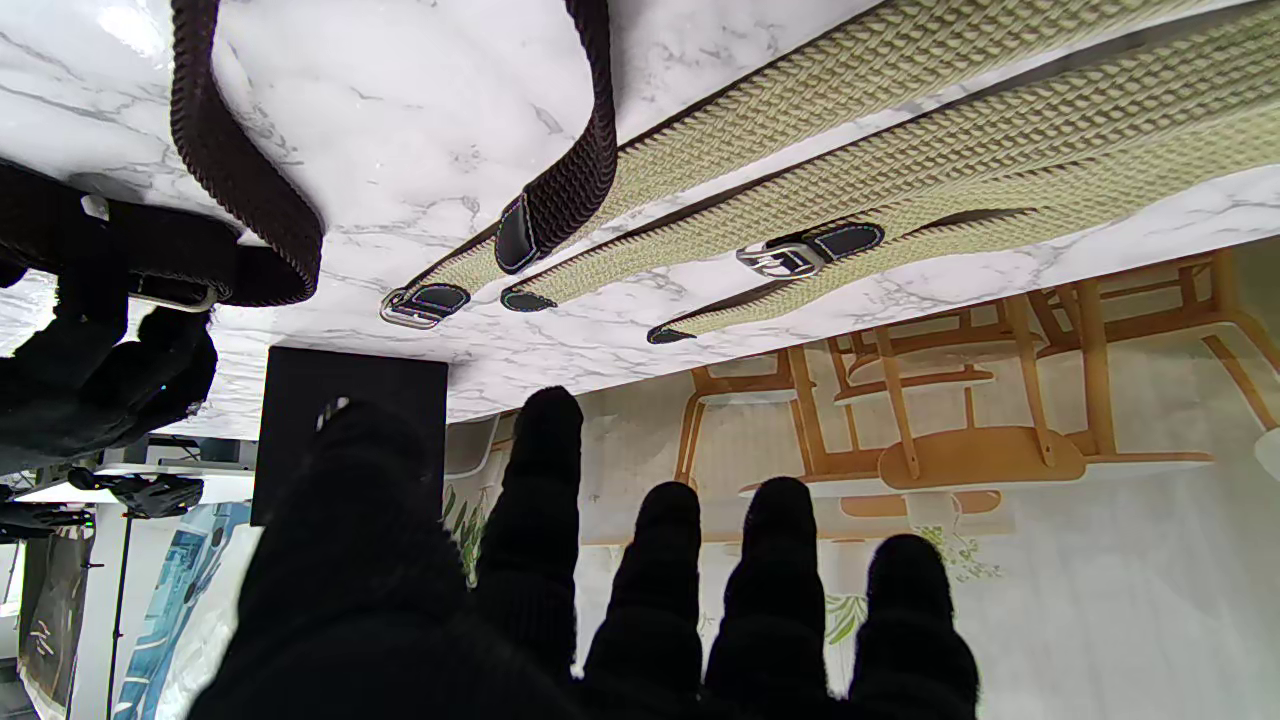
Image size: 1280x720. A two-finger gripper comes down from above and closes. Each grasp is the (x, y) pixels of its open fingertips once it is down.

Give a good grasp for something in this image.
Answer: [[511, 176], [605, 211]]

